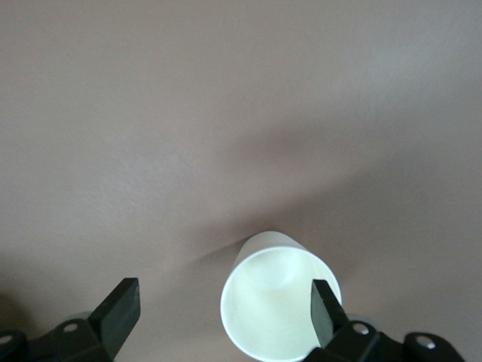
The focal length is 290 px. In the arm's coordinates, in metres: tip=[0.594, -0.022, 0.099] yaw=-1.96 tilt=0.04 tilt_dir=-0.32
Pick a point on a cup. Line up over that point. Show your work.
Cup: at (266, 290)
Going straight down, the gripper lands at: (227, 281)
Gap right in the image ≈ 0.029 m
Gap up in the image ≈ -0.038 m
Image right, in the arm's axes = (cos(yaw), sin(yaw)) = (cos(-1.96), sin(-1.96)) = (-0.379, -0.925)
Image up, in the arm's axes = (-sin(yaw), cos(yaw)) = (0.925, -0.379)
Move = gap right × image right + gap up × image up = 0.029 × (-0.379, -0.925) + (-0.038) × (0.925, -0.379) = (-0.046, -0.012) m
Target = tip + move = (0.594, -0.022) + (-0.046, -0.012) = (0.548, -0.034) m
Length of the move = √((-0.046)² + (-0.012)²) = 0.048 m
Lined up already (within 0.02 m)? 0.048 ≥ 0.02, so no
